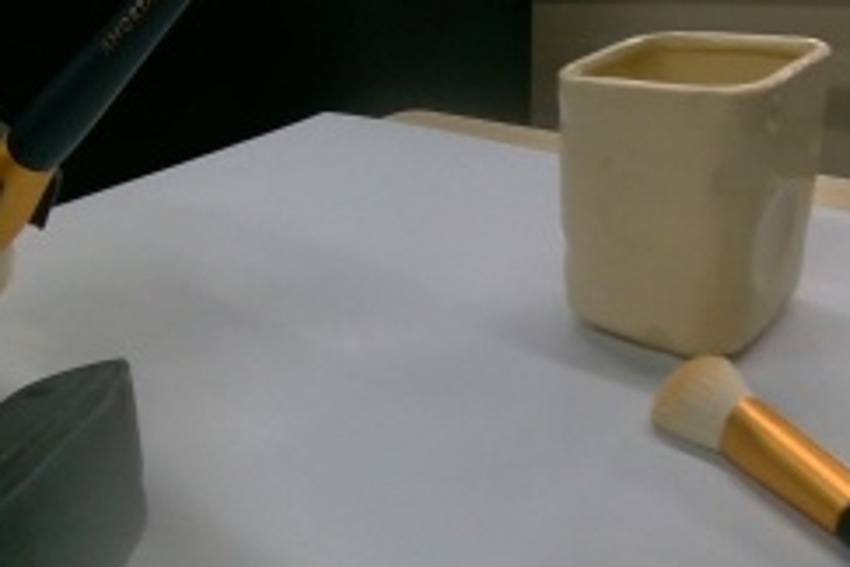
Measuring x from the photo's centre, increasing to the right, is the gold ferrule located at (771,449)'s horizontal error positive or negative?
positive
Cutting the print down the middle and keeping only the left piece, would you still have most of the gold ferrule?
no
